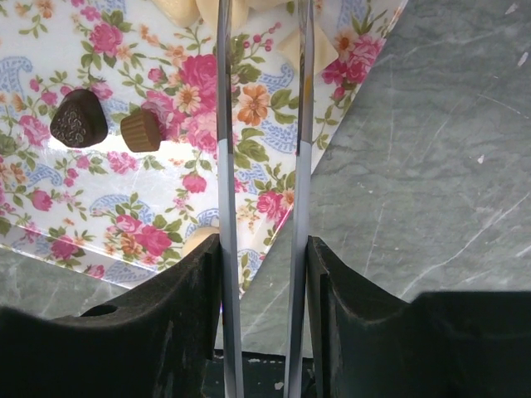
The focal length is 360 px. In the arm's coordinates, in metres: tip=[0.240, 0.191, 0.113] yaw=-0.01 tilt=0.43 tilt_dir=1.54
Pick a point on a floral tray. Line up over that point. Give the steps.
Floral tray: pixel (96, 209)
Spot straight below the gripper: (271, 160)
Offset right in the picture ≈ -0.123 m
Offset up in the picture ≈ -0.033 m
Picture right, in the arm's axes = (cos(yaw), sin(yaw)) = (cos(-0.01), sin(-0.01)) = (1.000, -0.010)
Picture up, in the arm's axes = (-sin(yaw), cos(yaw)) = (0.010, 1.000)
Move = offset right × picture right + offset up × picture up = -0.123 × (1.000, -0.010) + (-0.033) × (0.010, 1.000) = (-0.123, -0.032) m
Goal = tip + move = (0.240, 0.191) + (-0.123, -0.032) = (0.117, 0.159) m
Distance to move = √((-0.123)² + (-0.032)²) = 0.127 m
Lined up to begin with (within 0.02 m)? 0.127 ≥ 0.02, so no
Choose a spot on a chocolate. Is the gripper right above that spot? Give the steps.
Chocolate: pixel (79, 123)
Spot straight below the gripper: (271, 160)
Offset right in the picture ≈ -0.110 m
Offset up in the picture ≈ 0.031 m
Picture right, in the arm's axes = (cos(yaw), sin(yaw)) = (cos(-0.01), sin(-0.01)) = (1.000, -0.010)
Picture up, in the arm's axes = (-sin(yaw), cos(yaw)) = (0.010, 1.000)
Move = offset right × picture right + offset up × picture up = -0.110 × (1.000, -0.010) + 0.031 × (0.010, 1.000) = (-0.110, 0.032) m
Goal = tip + move = (0.240, 0.191) + (-0.110, 0.032) = (0.130, 0.223) m
Distance to move = √((-0.110)² + 0.032²) = 0.115 m
Lined up (within 0.02 m)? 0.115 ≥ 0.02, so no
